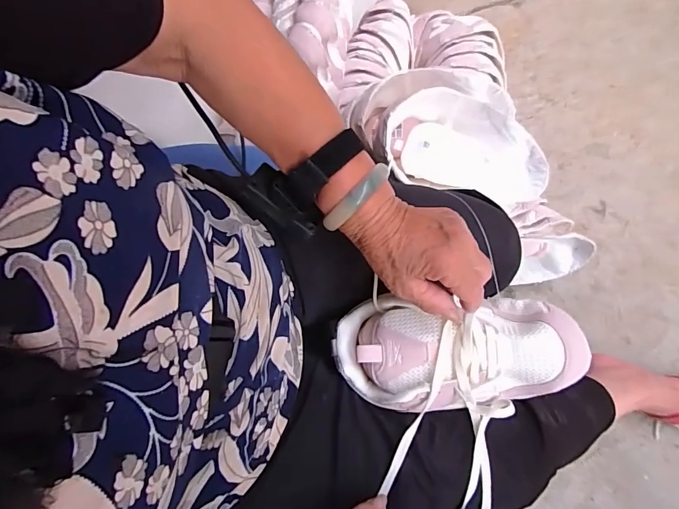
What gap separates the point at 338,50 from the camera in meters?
0.641

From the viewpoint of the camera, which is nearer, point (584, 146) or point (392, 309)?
point (392, 309)

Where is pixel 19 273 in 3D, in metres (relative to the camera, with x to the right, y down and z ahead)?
(-0.137, 0.008, 0.175)

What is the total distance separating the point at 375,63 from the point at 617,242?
22.33 inches

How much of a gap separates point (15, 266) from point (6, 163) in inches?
1.68

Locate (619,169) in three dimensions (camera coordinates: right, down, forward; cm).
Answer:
(55.2, -16.8, 81.0)

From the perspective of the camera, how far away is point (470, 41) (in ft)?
2.448

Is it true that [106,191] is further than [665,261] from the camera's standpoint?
No

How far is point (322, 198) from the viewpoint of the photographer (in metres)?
0.305

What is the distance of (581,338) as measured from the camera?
35.9cm

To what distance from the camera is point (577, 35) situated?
90.8cm

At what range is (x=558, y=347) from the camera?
349 mm

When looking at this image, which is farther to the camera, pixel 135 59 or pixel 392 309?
pixel 392 309

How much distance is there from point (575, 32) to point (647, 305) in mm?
611

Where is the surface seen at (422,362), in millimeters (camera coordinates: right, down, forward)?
(74, 96, 361)

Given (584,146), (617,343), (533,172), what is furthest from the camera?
(584,146)

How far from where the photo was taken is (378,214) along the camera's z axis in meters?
0.304

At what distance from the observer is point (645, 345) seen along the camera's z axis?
720 millimetres

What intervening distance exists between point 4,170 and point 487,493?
0.427 m

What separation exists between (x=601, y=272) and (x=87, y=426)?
2.742 feet

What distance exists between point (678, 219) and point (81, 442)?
3.204 feet

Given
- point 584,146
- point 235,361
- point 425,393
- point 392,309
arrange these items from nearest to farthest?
point 235,361, point 425,393, point 392,309, point 584,146

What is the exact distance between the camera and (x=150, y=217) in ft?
0.717
